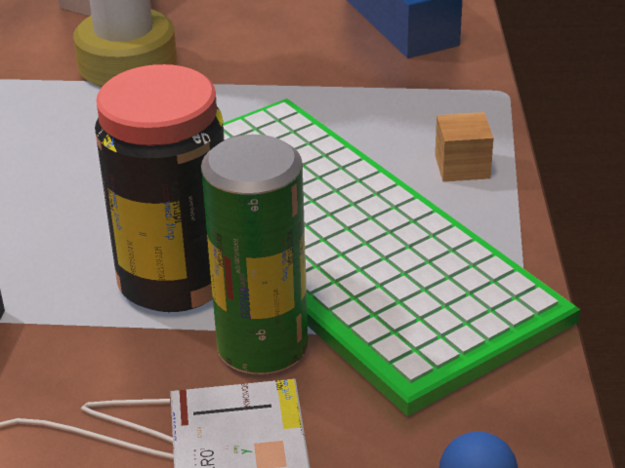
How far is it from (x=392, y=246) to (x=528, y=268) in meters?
0.088

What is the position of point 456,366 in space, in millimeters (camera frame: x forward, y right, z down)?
(729, 80, 74)

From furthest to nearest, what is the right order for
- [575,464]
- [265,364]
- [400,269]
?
[400,269], [265,364], [575,464]

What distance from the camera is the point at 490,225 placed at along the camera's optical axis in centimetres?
85.6

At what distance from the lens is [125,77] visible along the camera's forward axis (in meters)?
0.749

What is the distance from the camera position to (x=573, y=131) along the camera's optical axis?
2.601 metres

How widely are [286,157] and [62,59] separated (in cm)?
41.7

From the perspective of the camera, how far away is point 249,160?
2.238 ft

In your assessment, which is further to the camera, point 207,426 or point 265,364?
point 265,364

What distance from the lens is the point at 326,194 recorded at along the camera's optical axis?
33.88 inches

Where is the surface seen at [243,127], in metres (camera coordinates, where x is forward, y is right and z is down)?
(0.926, -0.049, -0.076)

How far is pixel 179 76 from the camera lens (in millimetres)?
748

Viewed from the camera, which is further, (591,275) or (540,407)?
(591,275)

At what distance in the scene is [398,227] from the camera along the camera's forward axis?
2.723ft

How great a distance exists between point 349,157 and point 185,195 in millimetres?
186

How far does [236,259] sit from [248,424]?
0.370ft

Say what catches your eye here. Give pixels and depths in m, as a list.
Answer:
- jar [158,182]: 0.728 m
- can [257,252]: 0.689 m

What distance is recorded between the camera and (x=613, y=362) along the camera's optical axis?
2064 mm
